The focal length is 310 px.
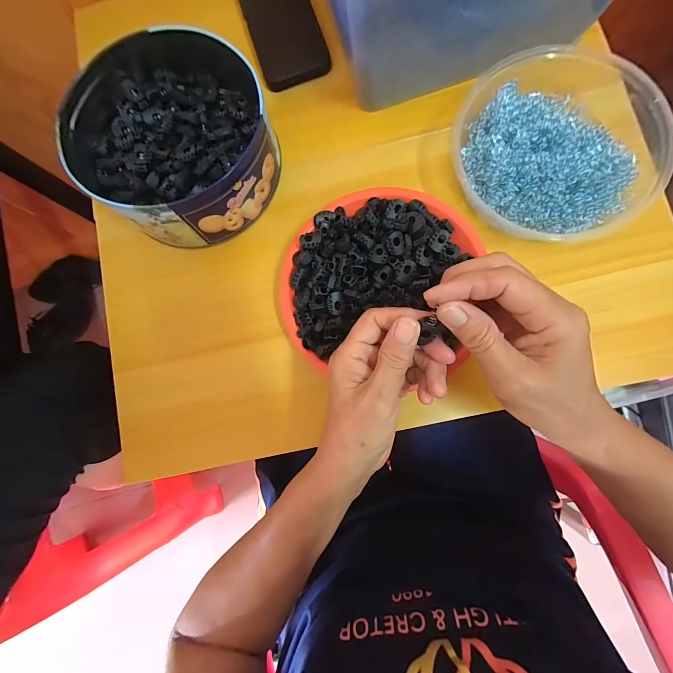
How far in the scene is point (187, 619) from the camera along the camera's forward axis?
0.857 ft

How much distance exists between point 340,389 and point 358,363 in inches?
0.88

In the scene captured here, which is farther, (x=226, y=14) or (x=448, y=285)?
(x=226, y=14)

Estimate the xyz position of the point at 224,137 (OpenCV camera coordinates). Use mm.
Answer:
(-115, -205, 314)

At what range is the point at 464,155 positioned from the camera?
0.307m

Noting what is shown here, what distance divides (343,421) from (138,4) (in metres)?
0.569

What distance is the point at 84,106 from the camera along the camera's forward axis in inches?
12.15

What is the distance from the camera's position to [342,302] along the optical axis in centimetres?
28.4

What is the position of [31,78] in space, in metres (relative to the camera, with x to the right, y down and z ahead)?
(-0.469, -0.397, 0.470)

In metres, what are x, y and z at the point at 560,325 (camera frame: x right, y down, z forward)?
(0.125, -0.006, 0.170)

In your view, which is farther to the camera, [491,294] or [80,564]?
[80,564]

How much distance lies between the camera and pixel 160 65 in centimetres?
34.2

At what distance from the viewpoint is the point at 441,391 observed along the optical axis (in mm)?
215

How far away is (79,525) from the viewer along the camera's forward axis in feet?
2.769

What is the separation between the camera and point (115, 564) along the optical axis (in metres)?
0.533

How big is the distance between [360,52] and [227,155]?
0.513ft

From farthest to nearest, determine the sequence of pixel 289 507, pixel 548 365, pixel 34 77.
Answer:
pixel 34 77 → pixel 289 507 → pixel 548 365

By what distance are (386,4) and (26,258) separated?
1.019 meters

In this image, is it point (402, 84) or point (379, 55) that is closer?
point (379, 55)

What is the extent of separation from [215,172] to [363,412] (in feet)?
0.908

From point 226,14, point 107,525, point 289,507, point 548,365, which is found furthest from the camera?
point 107,525

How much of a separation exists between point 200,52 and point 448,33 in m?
0.280

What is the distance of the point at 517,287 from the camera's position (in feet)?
0.568
